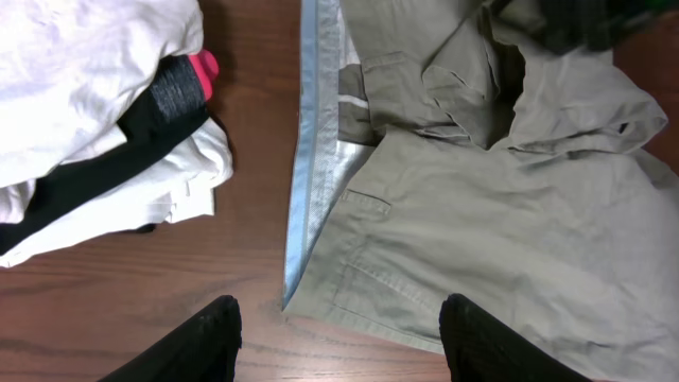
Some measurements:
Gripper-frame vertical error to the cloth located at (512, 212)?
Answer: down 115 mm
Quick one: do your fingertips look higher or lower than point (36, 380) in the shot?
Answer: higher
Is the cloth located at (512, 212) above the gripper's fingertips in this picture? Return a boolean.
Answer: true
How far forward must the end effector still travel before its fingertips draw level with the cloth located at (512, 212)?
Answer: 257 mm
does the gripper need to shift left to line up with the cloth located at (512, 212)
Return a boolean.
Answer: false
